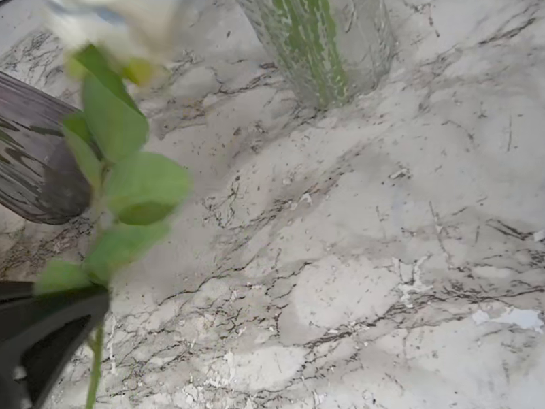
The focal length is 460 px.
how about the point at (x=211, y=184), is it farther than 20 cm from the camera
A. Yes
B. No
A. Yes
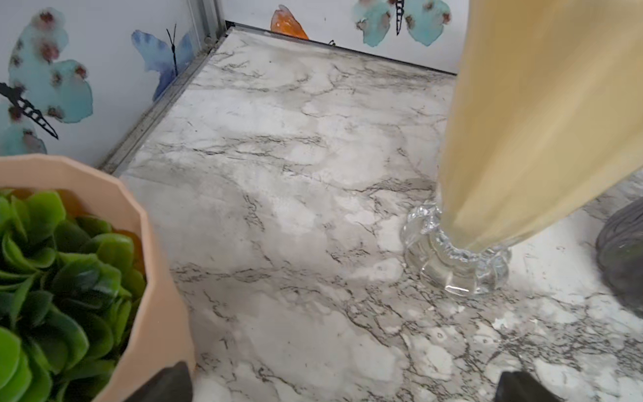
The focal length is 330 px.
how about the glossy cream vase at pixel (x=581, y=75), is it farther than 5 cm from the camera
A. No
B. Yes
B. Yes
